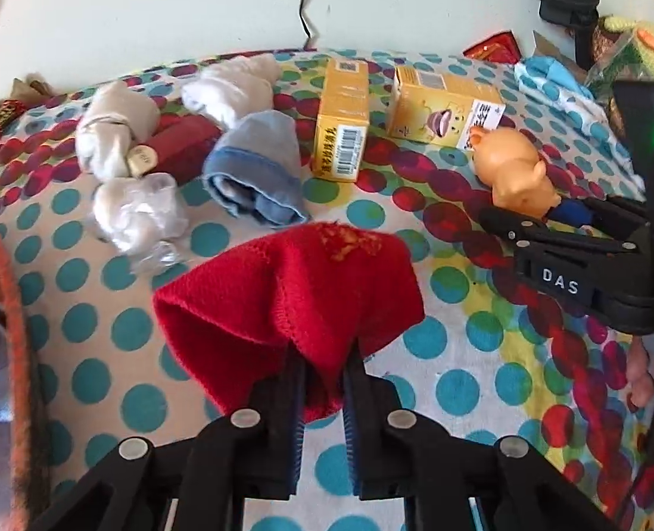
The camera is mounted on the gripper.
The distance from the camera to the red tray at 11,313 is 0.122 metres.
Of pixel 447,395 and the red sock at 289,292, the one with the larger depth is pixel 447,395.
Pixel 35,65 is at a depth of 0.247 metres.
